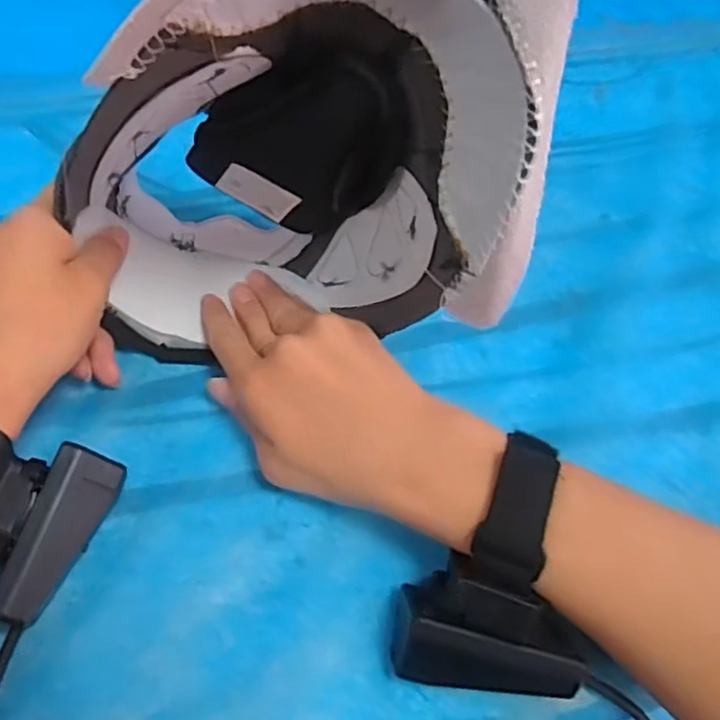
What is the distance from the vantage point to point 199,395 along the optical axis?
1.181 ft

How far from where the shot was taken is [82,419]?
1.097 feet

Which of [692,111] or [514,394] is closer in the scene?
[514,394]

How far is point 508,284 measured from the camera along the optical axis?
282mm

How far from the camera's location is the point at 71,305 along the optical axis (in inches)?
11.39

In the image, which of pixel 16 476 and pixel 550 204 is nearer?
pixel 16 476

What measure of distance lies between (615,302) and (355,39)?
272mm

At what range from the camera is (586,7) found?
721mm

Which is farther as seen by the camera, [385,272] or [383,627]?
[385,272]

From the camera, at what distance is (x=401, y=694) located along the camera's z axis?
0.295 meters

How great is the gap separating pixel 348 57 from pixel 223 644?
0.816 ft

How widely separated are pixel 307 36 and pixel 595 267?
0.285m

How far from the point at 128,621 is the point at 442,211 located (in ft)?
0.716

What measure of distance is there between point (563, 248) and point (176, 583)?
0.325 metres

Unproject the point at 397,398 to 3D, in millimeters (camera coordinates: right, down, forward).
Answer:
(16, 16, 305)

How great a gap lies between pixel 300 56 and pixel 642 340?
283 mm

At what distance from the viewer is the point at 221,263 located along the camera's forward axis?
0.407m

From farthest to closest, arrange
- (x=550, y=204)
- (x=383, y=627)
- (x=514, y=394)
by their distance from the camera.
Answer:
(x=550, y=204) → (x=514, y=394) → (x=383, y=627)

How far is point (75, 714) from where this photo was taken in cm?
26.9

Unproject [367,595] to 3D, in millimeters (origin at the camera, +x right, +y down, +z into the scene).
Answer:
(1, 102, 311)

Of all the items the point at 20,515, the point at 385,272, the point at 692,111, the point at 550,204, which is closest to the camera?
the point at 20,515

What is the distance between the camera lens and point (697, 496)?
37.7 centimetres

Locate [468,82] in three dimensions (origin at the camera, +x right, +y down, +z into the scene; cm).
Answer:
(3.9, -10.1, 23.5)
